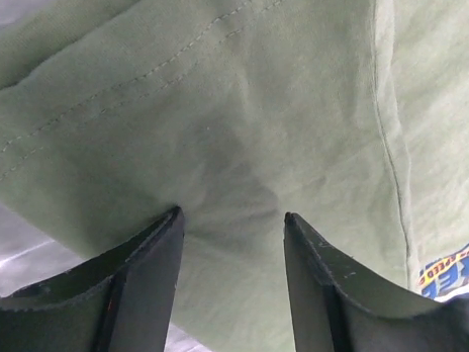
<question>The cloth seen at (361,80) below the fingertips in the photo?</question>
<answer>no</answer>
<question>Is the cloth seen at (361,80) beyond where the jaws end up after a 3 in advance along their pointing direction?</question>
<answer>no</answer>
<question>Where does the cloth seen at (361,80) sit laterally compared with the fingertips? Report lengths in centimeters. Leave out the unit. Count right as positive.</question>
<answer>+5.0</answer>
